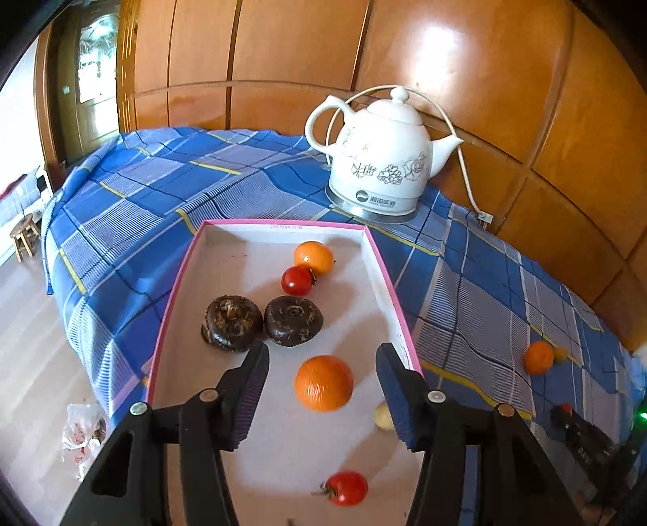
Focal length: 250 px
(1) How much distance separates the camera from the surface at column 402, row 196 in inches?
Solution: 12.6 in
(2) closest to cam between the white kettle located at column 381, row 162 and the small pale fruit located at column 381, row 417?
Solution: the small pale fruit
(3) Let me check the distance from the white kettle located at column 381, row 162 to the small pale fruit located at column 381, row 417. Report lengths in inches.
Solution: 11.2 in
(4) depth from camera for the surface at column 301, row 491
Report lengths in inches.
Solution: 4.7 in
